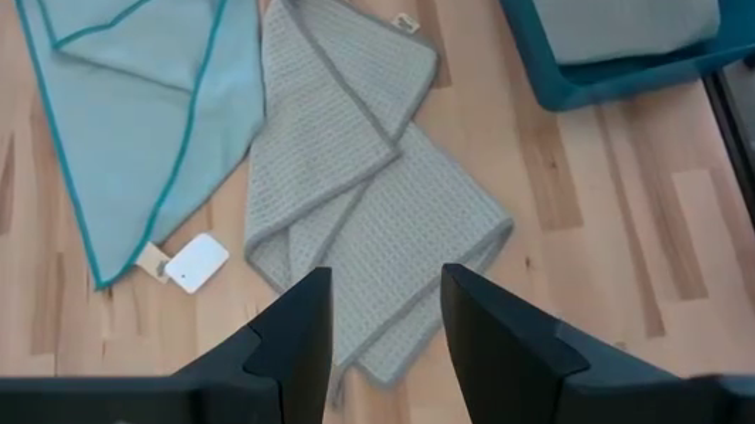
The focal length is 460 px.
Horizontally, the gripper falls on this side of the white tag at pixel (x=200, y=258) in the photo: right
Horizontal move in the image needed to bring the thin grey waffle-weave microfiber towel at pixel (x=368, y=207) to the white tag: left.
